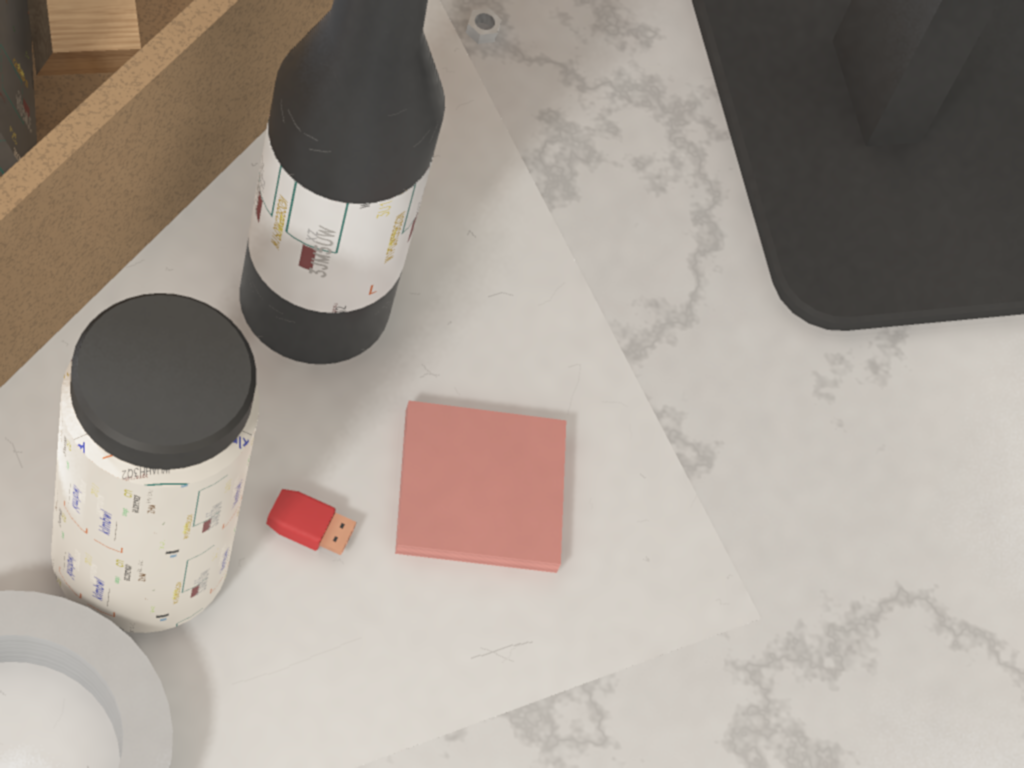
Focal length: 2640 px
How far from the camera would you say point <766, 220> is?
108.4 centimeters.
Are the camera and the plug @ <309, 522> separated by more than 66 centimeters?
Yes.
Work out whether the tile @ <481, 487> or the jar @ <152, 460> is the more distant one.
The tile.
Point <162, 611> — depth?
93.7 centimeters.
